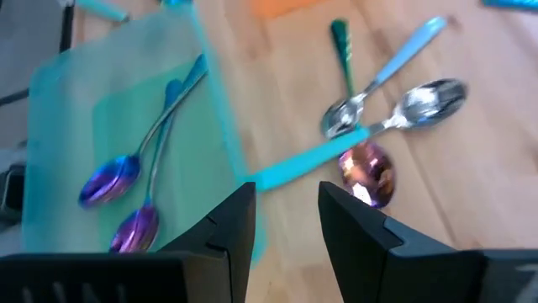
Input: If the arm adds an item to the right end of the row formed by the silver spoon at <432, 101> and the iridescent purple spoon at <114, 177>, which one does it go next to, the silver spoon at <432, 101> or the iridescent purple spoon at <114, 177>?
Output: the silver spoon
Input: If the iridescent purple spoon at <114, 177> were exchanged with the teal handle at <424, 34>, would the iridescent purple spoon at <114, 177> have to travel rightward in the camera's view?
Output: yes
Input: If this photo were flipped horizontally, would the teal handle appear on the right or left side of the gripper?
Output: left
